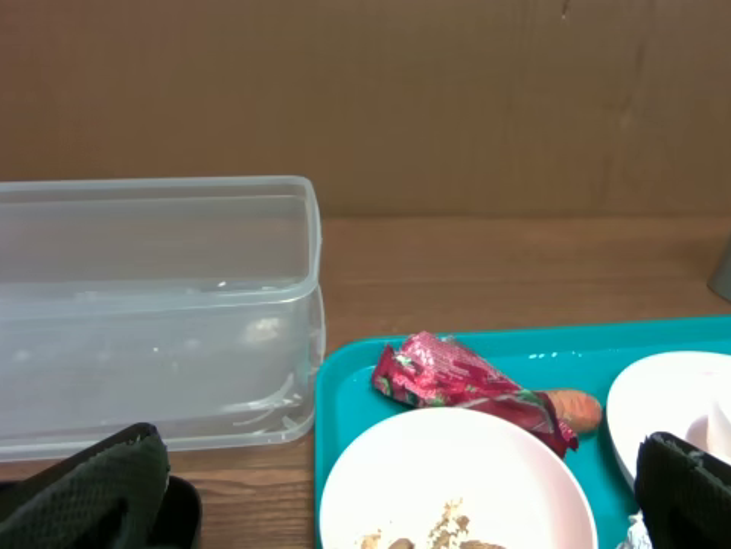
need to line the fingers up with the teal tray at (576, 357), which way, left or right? From what I can see, right.
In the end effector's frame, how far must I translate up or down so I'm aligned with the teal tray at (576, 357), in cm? It's 15.5 centimetres down in the gripper's frame.
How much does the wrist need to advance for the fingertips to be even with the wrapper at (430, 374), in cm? Roughly 19.3 centimetres ahead of the tips.
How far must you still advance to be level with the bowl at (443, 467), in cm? Close to 12.4 centimetres.
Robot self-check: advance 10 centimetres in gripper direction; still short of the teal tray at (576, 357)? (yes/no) yes
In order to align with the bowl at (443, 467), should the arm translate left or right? Right, judging by the image.
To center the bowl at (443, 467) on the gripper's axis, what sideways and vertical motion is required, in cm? You'd move 2.2 centimetres right and 13.8 centimetres down.
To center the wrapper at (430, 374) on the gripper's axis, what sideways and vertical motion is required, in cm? Shift 1.8 centimetres right and 12.9 centimetres down.
